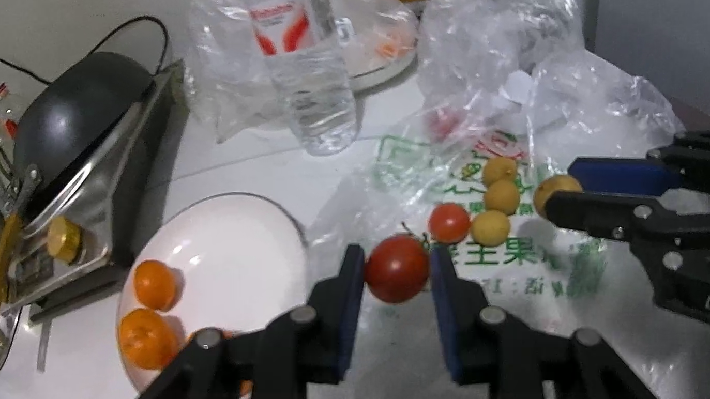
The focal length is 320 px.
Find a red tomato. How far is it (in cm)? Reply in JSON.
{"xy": [398, 261], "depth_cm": 11.3}
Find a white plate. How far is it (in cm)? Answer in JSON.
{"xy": [235, 249], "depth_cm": 22.1}
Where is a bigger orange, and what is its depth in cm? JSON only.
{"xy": [148, 340], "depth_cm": 13.6}
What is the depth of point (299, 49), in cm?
22.4
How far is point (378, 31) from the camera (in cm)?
33.8
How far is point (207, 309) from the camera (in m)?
0.19
